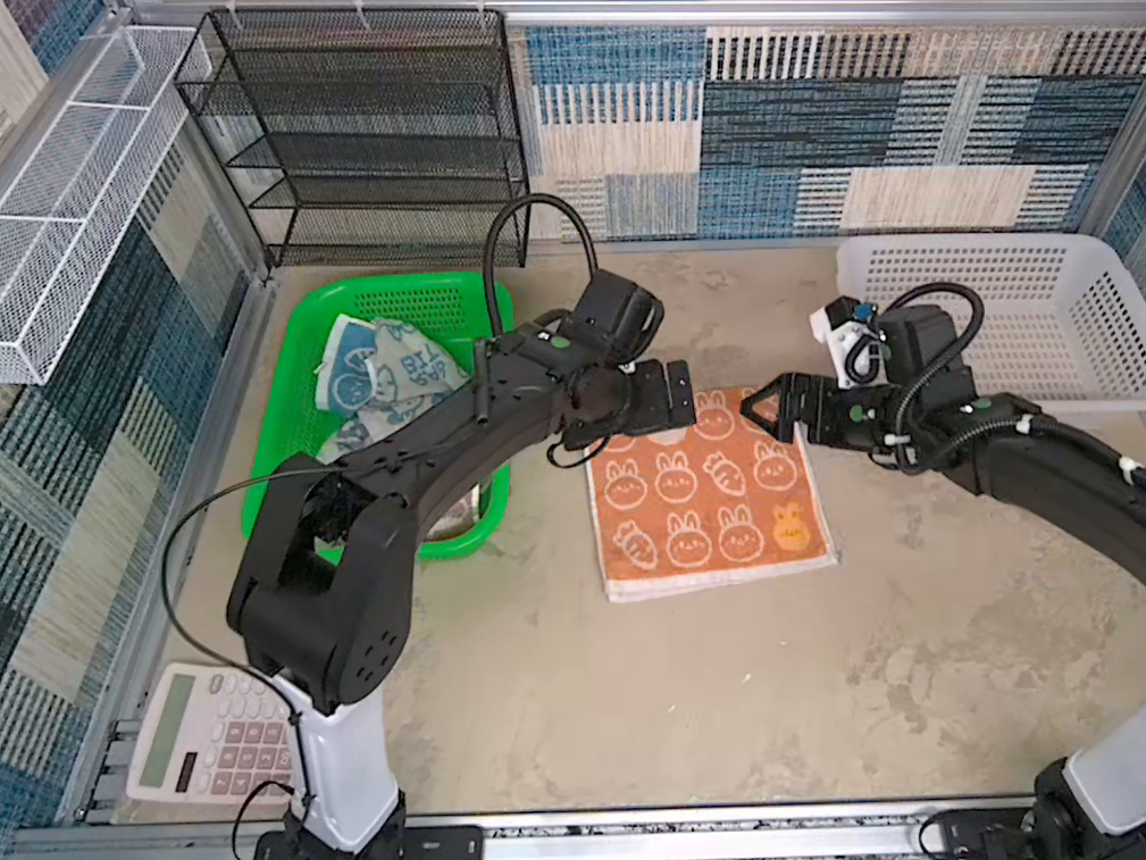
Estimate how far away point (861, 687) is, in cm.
85.1
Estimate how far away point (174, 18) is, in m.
0.942
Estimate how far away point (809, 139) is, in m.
1.140
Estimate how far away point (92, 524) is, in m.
0.888
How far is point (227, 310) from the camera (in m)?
1.191
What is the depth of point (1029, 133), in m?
1.136
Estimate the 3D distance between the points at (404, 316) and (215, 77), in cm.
34.2
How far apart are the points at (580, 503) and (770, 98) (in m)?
0.555
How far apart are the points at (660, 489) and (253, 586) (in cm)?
52.7
